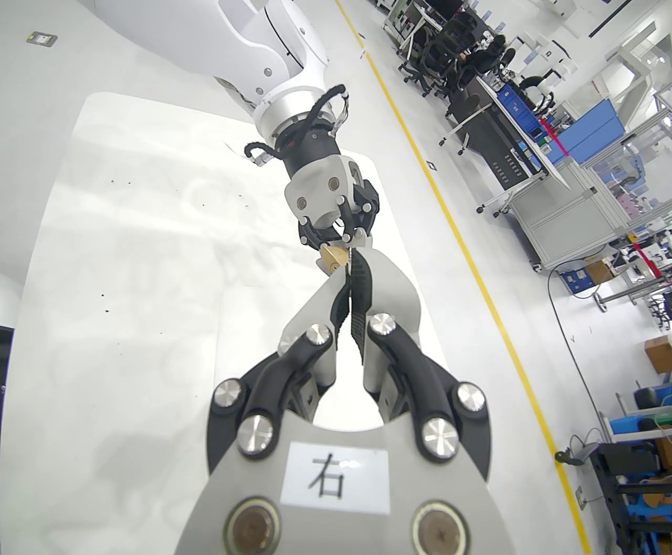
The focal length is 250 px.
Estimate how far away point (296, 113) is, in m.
0.214
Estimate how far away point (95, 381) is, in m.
0.241
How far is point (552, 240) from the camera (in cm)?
251.1
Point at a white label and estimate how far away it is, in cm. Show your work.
Position in the image: (323, 476)
Endpoints: (285, 473), (389, 483)
Apparent size = √((389 − 285)² + (483 − 473)²) = 104 px
True size ≈ 2.2 cm
Distance = focal length × true size / apparent size = 250 × 2.2 / 104 = 5.3 cm
